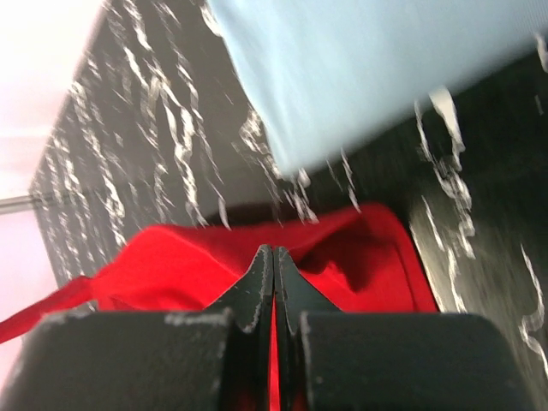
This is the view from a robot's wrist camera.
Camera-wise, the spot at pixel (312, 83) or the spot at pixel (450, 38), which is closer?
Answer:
spot at pixel (450, 38)
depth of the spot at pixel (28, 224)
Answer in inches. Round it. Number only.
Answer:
34
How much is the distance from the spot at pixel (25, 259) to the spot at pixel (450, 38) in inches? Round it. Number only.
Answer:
41
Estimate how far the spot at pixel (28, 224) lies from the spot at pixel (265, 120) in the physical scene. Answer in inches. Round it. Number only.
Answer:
36
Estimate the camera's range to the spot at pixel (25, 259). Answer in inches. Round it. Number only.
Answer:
33
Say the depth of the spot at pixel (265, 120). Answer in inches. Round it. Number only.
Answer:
8
